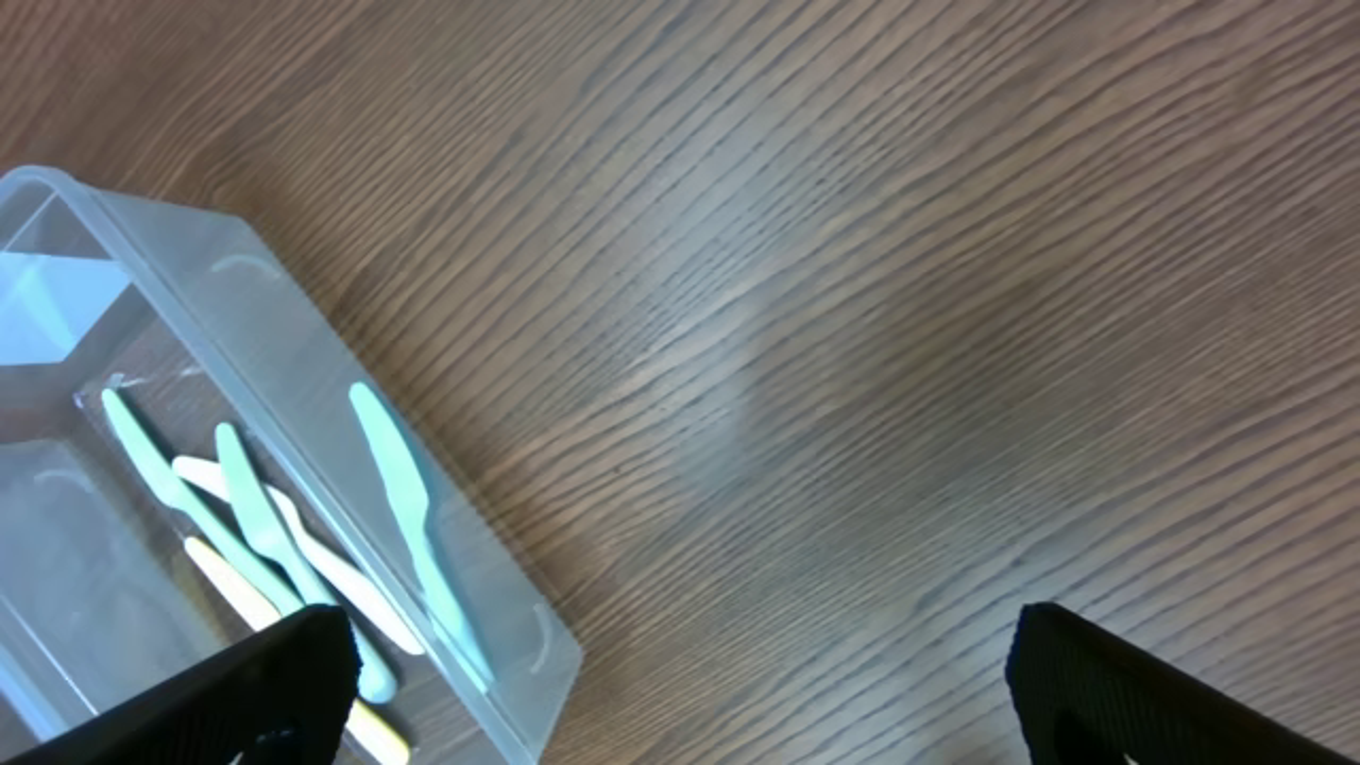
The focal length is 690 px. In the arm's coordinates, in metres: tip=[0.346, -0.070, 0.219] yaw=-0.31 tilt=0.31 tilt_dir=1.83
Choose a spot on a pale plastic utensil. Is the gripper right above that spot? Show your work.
Pale plastic utensil: at (200, 470)
Going straight down, the gripper lands at: (761, 375)
Error right in the picture ≈ -0.304 m
Error up in the picture ≈ -0.064 m
Picture right, in the arm's axes = (cos(yaw), sin(yaw)) = (cos(-0.31), sin(-0.31)) = (0.952, -0.305)
Picture up, in the arm's axes = (-sin(yaw), cos(yaw)) = (0.305, 0.952)
Move = error right × picture right + error up × picture up = -0.304 × (0.952, -0.305) + (-0.064) × (0.305, 0.952) = (-0.309, 0.032) m
Goal = tip + move = (0.346, -0.070) + (-0.309, 0.032) = (0.037, -0.038) m
Distance to move = √((-0.309)² + 0.032²) = 0.311 m
Lined up (within 0.02 m)? 0.311 ≥ 0.02, so no
